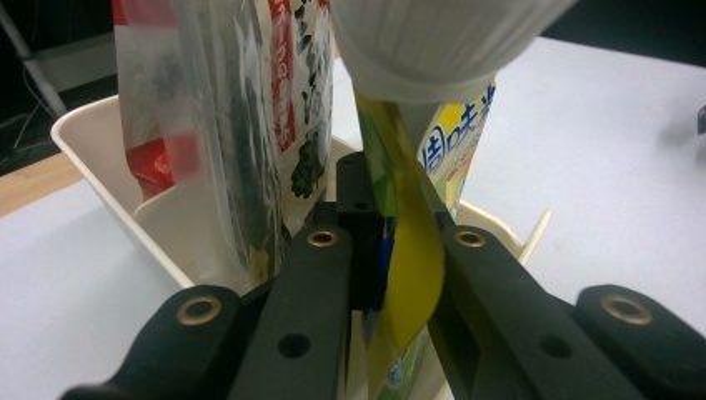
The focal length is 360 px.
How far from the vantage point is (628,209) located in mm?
281

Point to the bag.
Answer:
[232,125]

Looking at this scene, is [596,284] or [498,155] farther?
[498,155]

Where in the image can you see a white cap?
[433, 42]

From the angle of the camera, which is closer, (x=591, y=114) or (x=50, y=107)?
(x=591, y=114)

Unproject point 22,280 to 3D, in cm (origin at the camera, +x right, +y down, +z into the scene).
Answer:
(-21.8, 5.3, 23.6)

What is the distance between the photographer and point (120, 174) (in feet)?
0.746

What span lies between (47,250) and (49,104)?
4.771 feet

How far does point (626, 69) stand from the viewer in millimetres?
483

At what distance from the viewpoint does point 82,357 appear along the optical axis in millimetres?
197

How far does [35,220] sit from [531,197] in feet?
1.280

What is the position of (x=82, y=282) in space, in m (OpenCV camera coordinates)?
(-0.177, 0.054, 0.235)

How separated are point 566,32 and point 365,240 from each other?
2.212 feet

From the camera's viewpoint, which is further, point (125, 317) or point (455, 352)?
point (125, 317)

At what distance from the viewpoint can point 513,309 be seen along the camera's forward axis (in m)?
0.059

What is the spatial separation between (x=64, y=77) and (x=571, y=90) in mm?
1632

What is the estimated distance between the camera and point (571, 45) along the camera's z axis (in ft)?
1.790

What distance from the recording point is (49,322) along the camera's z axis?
0.213m

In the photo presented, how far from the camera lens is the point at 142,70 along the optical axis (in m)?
0.179
